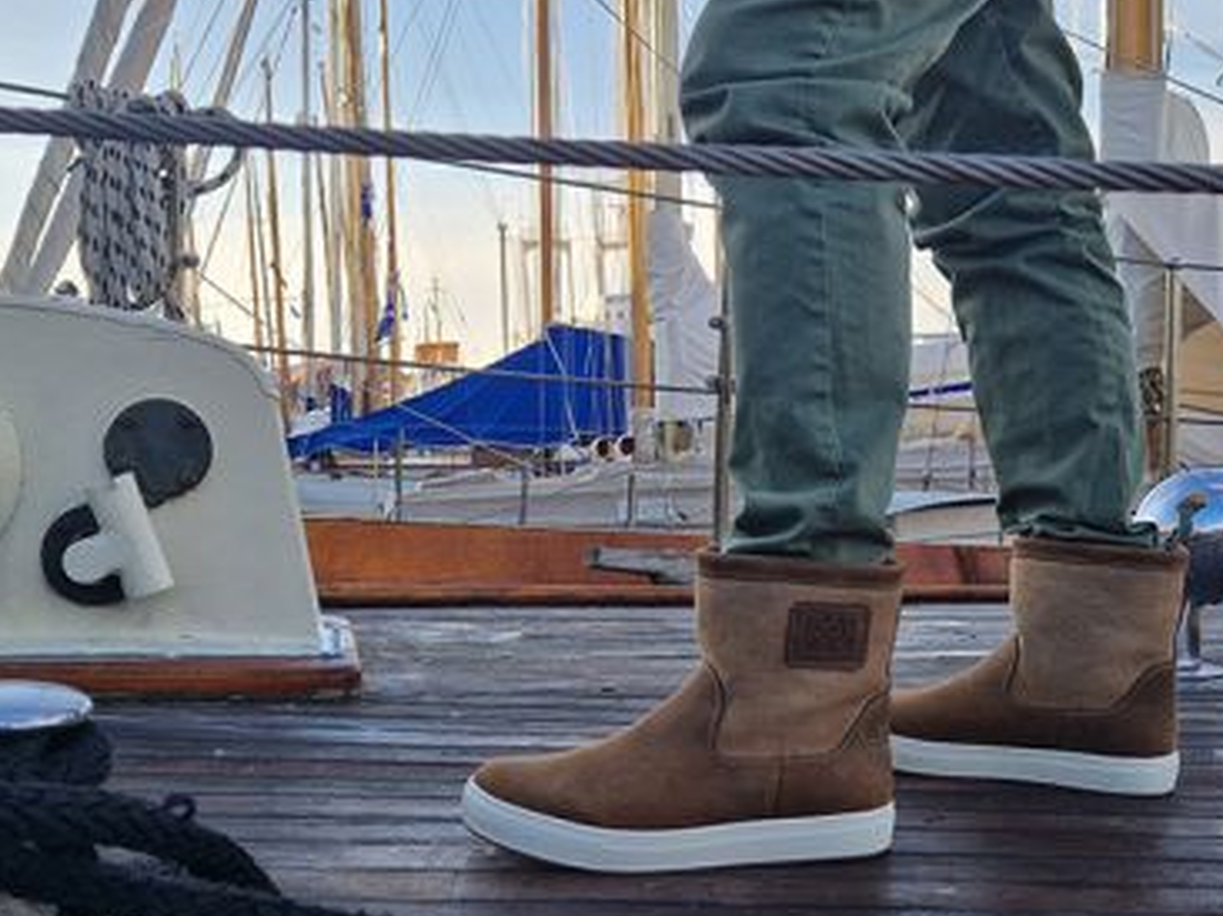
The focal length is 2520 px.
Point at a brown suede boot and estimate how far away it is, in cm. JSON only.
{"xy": [730, 740], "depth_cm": 178.3}
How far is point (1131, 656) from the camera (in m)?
2.042
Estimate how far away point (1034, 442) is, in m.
2.120
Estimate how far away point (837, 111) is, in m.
1.781
